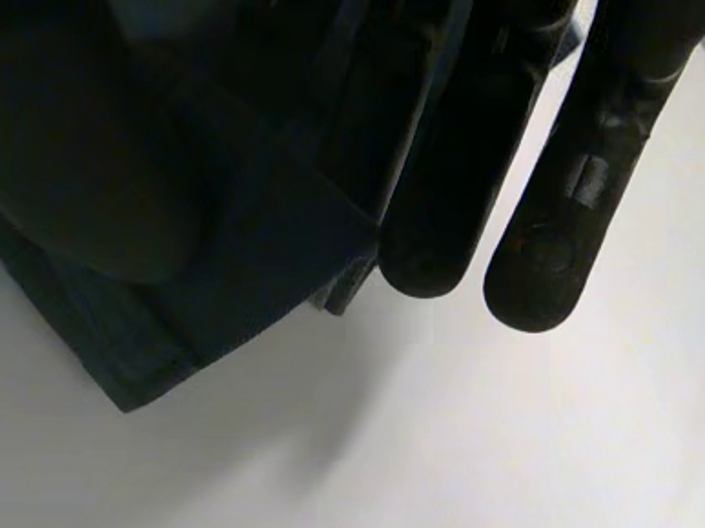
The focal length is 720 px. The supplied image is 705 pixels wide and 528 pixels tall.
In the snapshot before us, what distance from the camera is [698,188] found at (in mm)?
486

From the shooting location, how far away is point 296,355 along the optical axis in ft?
0.725

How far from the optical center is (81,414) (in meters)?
0.178

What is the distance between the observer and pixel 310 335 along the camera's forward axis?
0.744 ft

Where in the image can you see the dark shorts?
[230,228]
